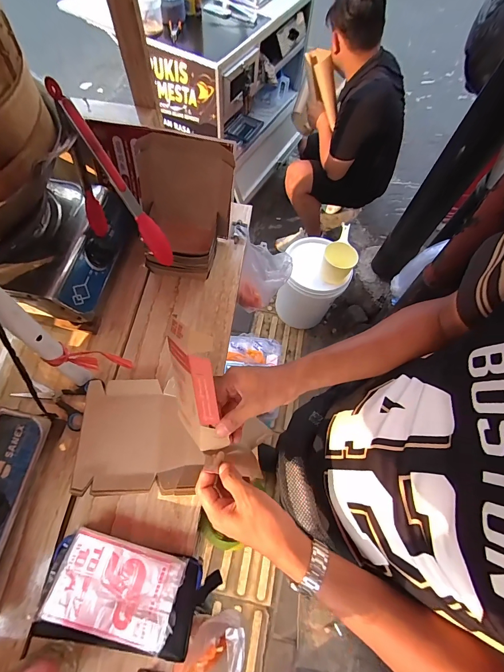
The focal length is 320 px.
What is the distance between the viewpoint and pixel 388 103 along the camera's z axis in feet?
4.003

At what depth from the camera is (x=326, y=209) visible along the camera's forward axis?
70.48 inches

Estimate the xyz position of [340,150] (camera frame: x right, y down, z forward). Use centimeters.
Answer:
(36.1, -75.8, 130.2)

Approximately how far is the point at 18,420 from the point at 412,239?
139.3 cm

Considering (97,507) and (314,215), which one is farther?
(314,215)

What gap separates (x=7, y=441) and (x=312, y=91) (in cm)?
157.4

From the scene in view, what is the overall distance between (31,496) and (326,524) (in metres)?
0.453

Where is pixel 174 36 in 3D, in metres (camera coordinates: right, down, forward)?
(-0.280, -1.081, 1.150)

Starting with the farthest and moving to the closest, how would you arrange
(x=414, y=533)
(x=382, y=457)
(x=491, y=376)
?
(x=382, y=457)
(x=414, y=533)
(x=491, y=376)

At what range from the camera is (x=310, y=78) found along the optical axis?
1.304 m

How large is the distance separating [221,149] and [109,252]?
0.927ft

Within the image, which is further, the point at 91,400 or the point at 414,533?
the point at 91,400

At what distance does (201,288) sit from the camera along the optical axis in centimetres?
70.1

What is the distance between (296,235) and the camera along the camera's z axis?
1.684 meters

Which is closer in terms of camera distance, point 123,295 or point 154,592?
point 154,592

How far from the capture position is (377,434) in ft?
1.190

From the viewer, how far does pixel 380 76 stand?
114.2 cm

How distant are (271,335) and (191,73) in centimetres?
107.5

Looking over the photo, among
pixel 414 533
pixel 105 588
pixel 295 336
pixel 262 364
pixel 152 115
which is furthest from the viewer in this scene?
pixel 295 336

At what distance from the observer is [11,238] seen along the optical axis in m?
0.556

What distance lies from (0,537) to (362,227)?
1881mm

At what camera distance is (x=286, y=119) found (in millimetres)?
1647

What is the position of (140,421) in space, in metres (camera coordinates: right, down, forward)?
(-0.192, 0.146, 0.546)
